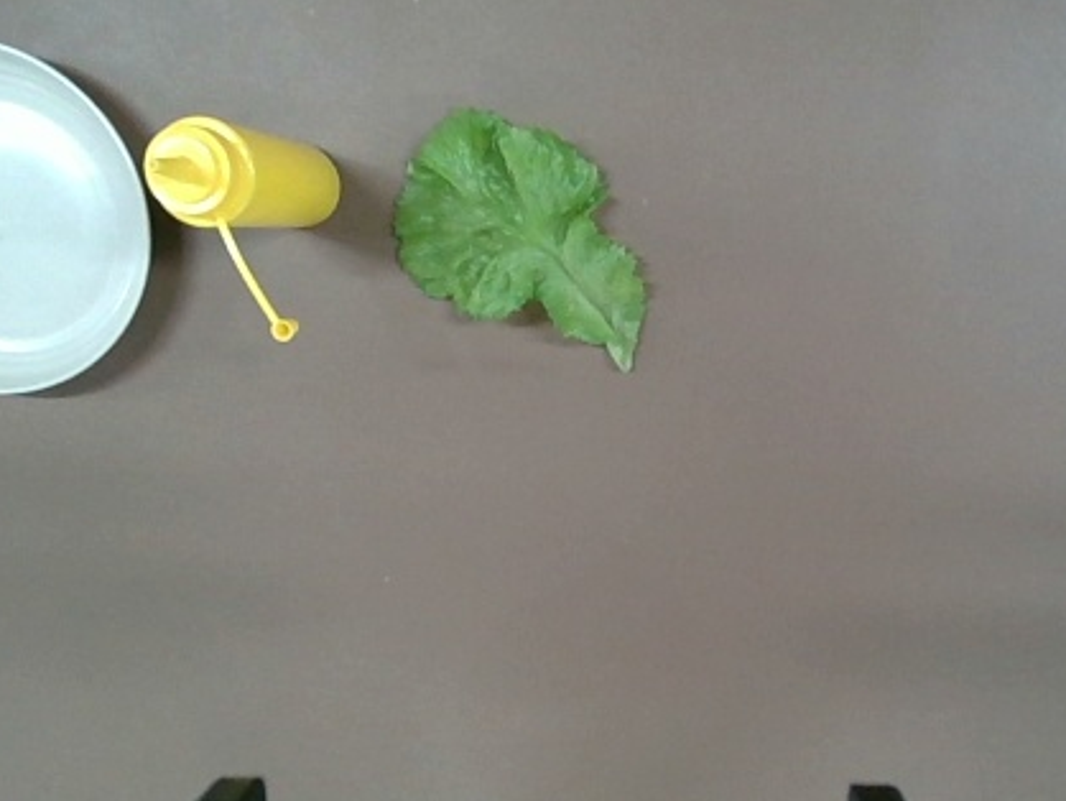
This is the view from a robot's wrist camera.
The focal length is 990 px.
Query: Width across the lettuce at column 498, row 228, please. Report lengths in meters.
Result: 0.140 m
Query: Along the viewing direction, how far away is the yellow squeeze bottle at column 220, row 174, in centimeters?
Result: 42.7 cm
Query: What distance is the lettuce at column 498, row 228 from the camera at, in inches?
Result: 22.2 in
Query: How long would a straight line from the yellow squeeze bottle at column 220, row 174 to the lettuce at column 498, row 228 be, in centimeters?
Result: 17.1 cm
